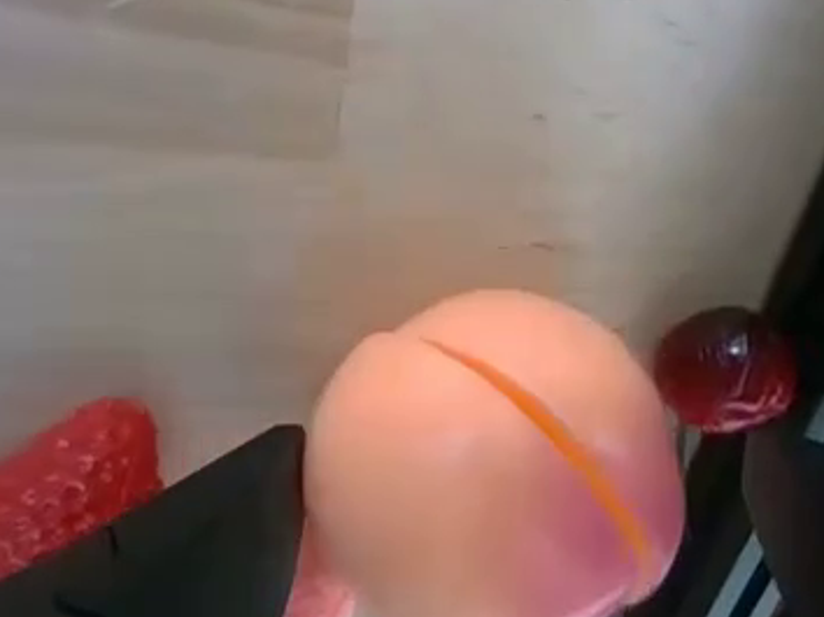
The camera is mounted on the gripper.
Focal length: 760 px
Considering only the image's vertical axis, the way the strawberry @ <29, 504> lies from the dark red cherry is down.
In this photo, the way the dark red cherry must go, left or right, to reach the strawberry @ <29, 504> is left.
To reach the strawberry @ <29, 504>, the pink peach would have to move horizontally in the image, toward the left.
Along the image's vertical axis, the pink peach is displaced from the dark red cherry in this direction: down.
